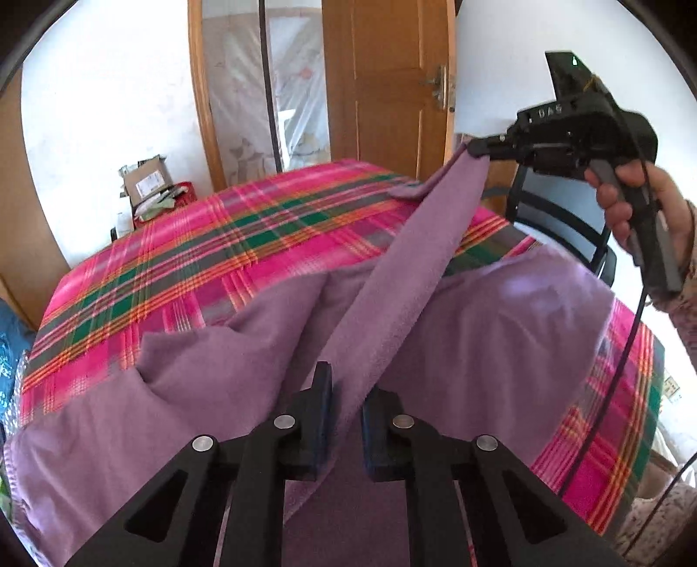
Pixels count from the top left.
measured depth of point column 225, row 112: 1138 millimetres
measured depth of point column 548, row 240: 847 millimetres
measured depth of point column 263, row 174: 1519 millimetres
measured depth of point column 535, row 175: 730 millimetres
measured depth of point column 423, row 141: 915 millimetres
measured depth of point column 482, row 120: 854 millimetres
